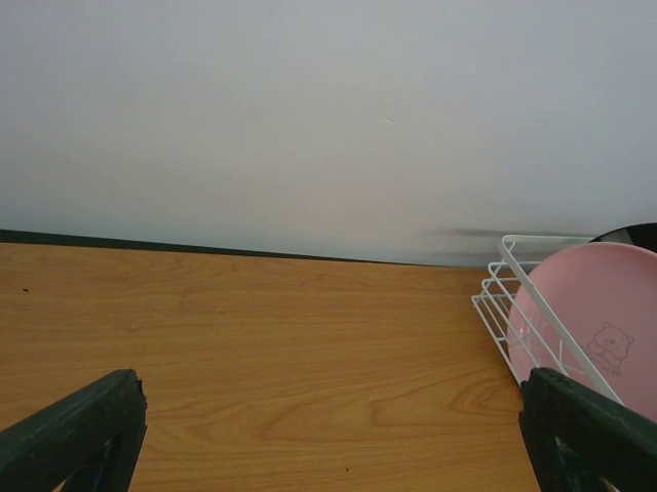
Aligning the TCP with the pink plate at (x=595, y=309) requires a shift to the right.
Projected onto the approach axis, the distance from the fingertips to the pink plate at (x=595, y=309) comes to 261 millimetres.
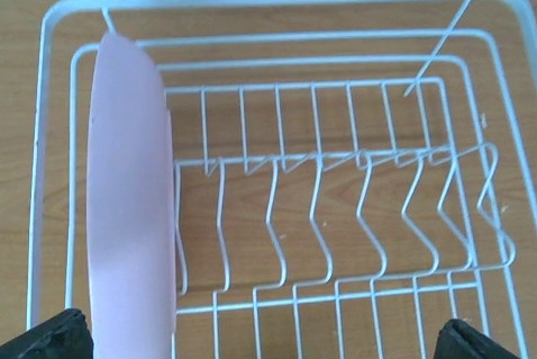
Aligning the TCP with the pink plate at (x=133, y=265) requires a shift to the left.
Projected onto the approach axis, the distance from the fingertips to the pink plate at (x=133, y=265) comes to 56 millimetres.
